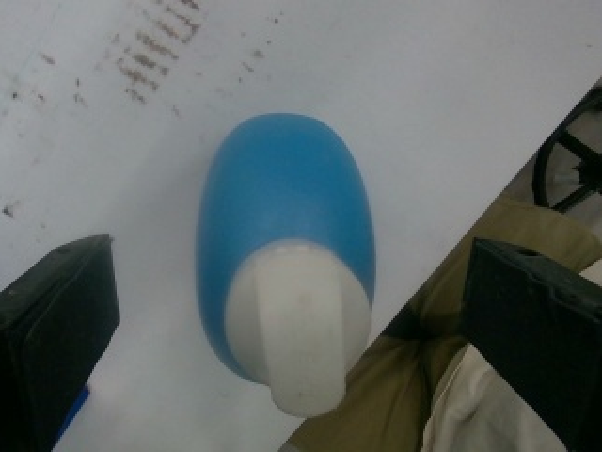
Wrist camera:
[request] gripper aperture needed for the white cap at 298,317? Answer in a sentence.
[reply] Width-wise, the white cap at 298,317 comes in at 32 mm.
